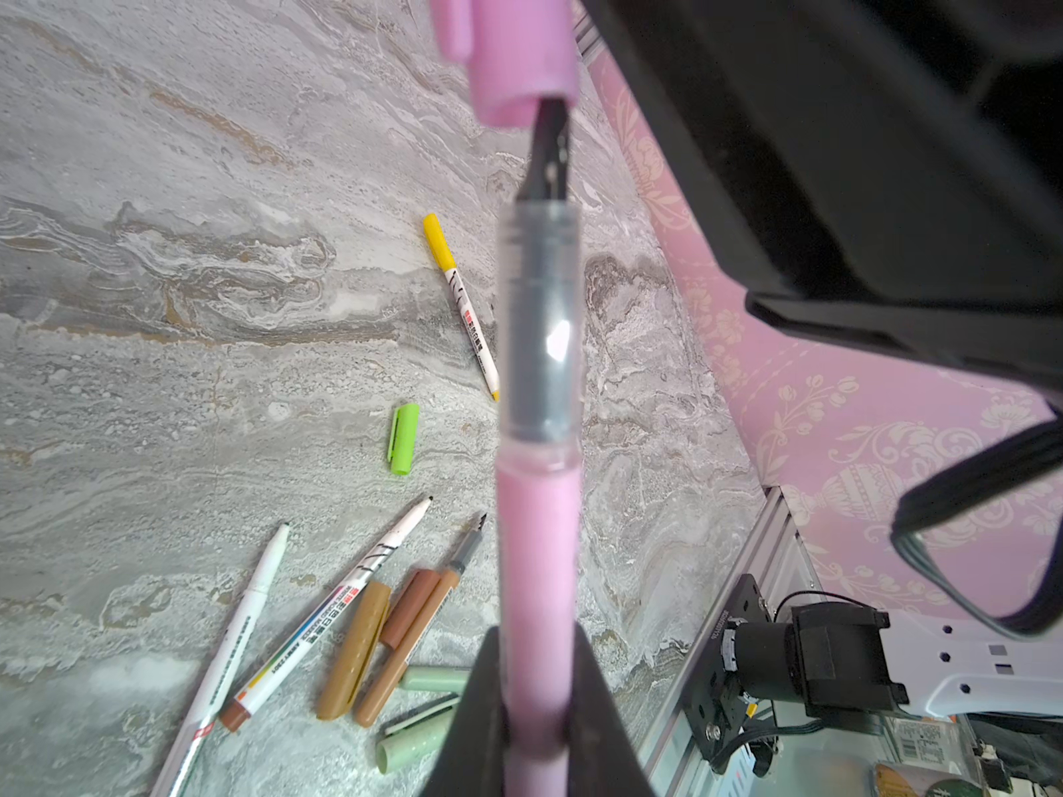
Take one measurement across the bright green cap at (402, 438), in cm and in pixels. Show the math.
Real size ≈ 4.2 cm
Endpoints: (397, 475), (407, 403)
Size in the image = √((407 - 397)² + (475 - 403)²) = 73 px
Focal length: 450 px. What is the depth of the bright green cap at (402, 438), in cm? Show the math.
Depth = focal length × real size / size in the image = 450 × 4.2 / 73 = 25.9 cm
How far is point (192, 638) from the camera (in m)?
0.19
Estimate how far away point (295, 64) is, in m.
0.31
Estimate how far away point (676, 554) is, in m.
0.45
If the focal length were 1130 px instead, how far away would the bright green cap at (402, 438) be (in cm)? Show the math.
Depth = focal length × real size / size in the image = 1130 × 4.2 / 73 = 65.0 cm
